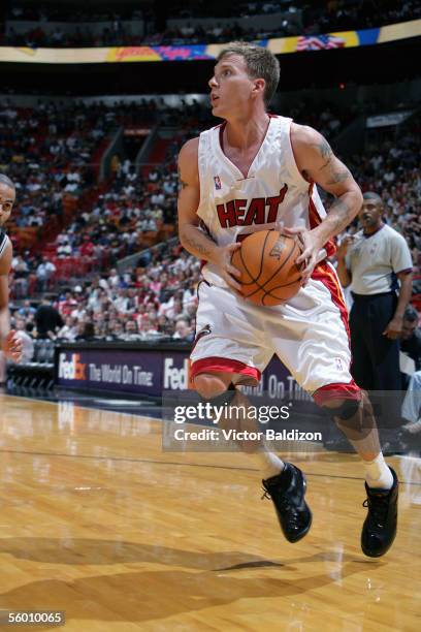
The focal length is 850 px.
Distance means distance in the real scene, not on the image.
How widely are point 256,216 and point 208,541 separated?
142cm

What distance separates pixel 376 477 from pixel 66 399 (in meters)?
9.07

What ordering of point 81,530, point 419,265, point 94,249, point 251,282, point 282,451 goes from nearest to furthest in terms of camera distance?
1. point 251,282
2. point 81,530
3. point 282,451
4. point 419,265
5. point 94,249

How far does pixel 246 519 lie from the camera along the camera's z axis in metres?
4.14

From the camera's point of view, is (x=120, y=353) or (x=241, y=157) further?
(x=120, y=353)

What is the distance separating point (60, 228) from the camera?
25.1 m

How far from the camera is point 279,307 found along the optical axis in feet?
11.1

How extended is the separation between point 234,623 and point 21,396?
1061 centimetres

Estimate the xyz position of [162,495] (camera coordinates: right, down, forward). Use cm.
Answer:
(-27, 101, 476)

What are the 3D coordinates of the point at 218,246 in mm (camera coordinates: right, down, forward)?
(32, -285, 3463)

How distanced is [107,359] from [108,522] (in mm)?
8318

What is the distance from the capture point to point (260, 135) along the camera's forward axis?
3.50 meters

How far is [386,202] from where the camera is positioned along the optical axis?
17500mm

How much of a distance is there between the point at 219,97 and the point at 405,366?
4.47m

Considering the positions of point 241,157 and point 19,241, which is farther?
point 19,241

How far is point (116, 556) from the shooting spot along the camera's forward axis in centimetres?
341

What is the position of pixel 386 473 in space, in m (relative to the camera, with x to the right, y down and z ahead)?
(0.71, 0.64, 3.42)

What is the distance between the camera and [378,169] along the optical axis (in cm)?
2108

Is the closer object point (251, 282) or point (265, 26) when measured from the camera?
point (251, 282)

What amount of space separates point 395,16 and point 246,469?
66.3 feet

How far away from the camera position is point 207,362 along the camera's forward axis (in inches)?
132

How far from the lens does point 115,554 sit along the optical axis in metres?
3.44

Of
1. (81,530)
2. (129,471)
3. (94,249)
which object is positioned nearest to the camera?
(81,530)
